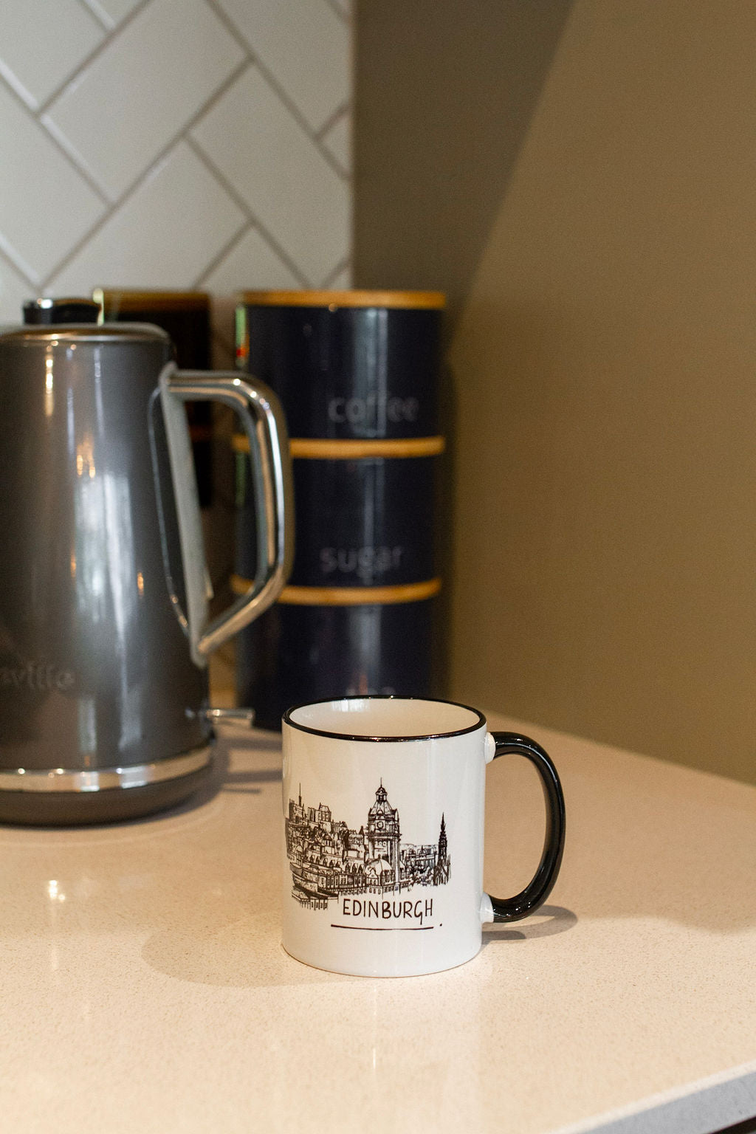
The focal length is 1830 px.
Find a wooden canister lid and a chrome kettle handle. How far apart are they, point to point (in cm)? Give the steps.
Wooden canister lid: at (346, 298), depth: about 101.0 cm
Chrome kettle handle: at (266, 497), depth: about 89.8 cm
Gap in the image plane: about 12.0 cm
Depth gap = 101.0 - 89.8 = 11.2 cm
Total distance = sqrt(gap in the image plane^2 + depth gap^2) = sqrt(12.0^2 + 11.2^2) = 16.4 cm
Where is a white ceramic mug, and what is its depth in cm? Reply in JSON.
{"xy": [397, 835], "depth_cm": 71.2}
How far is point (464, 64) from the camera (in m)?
1.099
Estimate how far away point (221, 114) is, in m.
1.121
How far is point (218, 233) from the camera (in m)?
1.128
